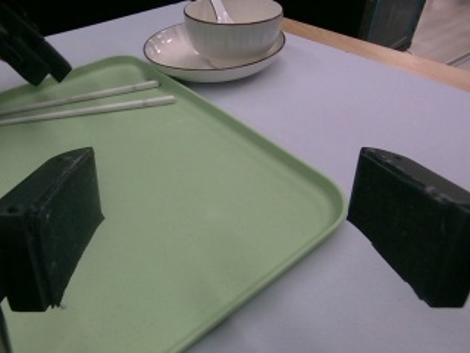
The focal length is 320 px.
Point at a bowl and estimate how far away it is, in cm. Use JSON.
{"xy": [237, 40], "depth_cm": 35.6}
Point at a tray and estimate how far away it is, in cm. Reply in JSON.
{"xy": [221, 209], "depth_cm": 23.6}
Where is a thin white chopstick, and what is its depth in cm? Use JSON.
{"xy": [166, 99], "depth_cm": 35.5}
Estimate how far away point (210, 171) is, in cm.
26.8
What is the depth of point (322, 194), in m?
0.24
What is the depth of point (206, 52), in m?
0.38
